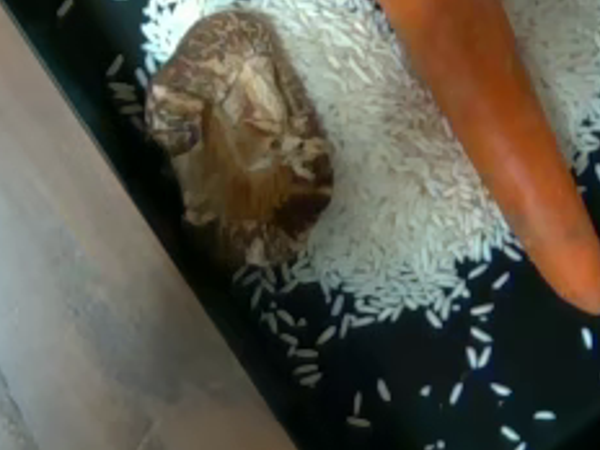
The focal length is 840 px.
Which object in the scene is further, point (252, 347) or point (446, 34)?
point (252, 347)

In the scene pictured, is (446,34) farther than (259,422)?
No

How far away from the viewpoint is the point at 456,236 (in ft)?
0.807

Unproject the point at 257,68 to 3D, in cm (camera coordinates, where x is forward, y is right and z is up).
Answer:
(20.8, -1.1, 3.9)

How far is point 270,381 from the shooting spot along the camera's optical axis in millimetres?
239

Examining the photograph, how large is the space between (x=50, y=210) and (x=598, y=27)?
0.166 m

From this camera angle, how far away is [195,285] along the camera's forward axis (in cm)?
22.6

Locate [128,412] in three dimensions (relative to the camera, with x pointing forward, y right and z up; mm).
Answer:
(235, -49, -52)

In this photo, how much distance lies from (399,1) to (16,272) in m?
0.125

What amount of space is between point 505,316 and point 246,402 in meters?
0.080

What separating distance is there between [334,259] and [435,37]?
67 millimetres

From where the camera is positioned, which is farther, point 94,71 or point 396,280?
point 396,280

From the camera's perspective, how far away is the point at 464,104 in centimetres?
22.4

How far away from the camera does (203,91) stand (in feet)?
0.674

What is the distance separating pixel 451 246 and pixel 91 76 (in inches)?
4.41

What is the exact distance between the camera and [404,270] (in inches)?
9.62

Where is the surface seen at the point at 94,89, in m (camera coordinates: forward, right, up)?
(0.221, -0.055, 0.036)

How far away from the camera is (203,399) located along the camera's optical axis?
0.785 feet

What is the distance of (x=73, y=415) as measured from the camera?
0.232m

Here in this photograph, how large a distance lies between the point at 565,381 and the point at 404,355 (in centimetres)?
5.1

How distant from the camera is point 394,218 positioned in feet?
0.793
